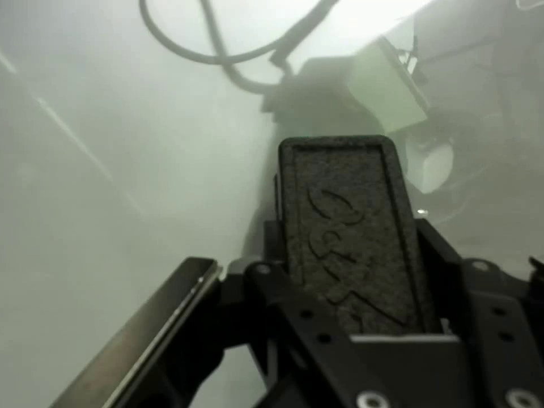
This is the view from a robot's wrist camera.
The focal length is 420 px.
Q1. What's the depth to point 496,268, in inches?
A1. 5

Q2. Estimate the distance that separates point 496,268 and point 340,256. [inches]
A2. 2

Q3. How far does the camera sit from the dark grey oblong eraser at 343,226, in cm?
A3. 15

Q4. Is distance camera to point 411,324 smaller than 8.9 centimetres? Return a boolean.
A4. False

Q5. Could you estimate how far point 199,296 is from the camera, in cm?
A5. 11

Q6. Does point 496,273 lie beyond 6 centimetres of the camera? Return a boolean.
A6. True

